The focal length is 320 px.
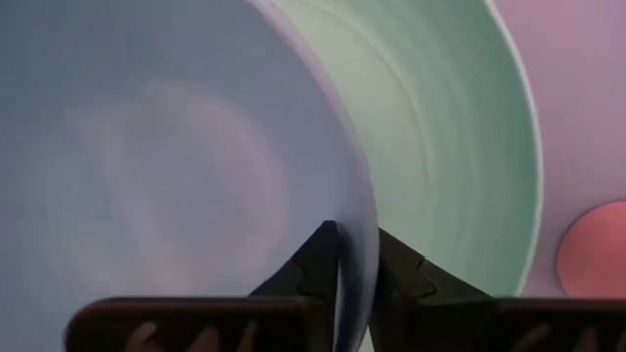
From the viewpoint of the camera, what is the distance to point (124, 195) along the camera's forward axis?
6.39 inches

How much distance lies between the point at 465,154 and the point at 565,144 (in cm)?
4.1

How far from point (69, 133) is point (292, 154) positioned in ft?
0.361

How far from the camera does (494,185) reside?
141 mm

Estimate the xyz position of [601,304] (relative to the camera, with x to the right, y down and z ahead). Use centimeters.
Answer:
(3.2, 1.4, 3.4)

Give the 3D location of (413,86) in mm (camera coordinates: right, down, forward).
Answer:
(44, -41, 141)

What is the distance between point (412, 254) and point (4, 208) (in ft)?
0.605

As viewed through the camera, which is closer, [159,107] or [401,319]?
[401,319]

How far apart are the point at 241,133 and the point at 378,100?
6.6cm

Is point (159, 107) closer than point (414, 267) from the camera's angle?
No

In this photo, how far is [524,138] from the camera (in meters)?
0.136

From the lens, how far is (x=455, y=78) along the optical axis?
0.452 feet

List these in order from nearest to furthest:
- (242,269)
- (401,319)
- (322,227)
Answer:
1. (401,319)
2. (322,227)
3. (242,269)

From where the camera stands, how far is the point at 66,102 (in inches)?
5.78

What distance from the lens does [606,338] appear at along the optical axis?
3.5 cm

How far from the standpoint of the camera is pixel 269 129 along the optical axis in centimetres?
14.8

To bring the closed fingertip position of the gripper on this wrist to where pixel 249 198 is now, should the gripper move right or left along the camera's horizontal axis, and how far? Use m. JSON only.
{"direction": "left", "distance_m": 0.043}

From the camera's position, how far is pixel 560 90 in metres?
0.134

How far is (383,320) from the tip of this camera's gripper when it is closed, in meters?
0.037

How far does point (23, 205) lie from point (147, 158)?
0.061 meters

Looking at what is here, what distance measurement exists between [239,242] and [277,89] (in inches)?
3.09

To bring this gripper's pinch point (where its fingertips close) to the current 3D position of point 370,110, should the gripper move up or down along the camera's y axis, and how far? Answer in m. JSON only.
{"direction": "up", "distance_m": 0.050}

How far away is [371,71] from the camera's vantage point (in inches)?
5.62

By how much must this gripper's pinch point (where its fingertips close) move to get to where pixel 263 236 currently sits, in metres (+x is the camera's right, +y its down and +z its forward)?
(-0.036, 0.011, 0.049)

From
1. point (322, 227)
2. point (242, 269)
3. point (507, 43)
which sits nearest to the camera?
point (322, 227)

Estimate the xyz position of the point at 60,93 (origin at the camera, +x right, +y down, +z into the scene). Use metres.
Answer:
(-0.118, -0.039, 0.145)

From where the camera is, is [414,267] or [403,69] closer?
[414,267]
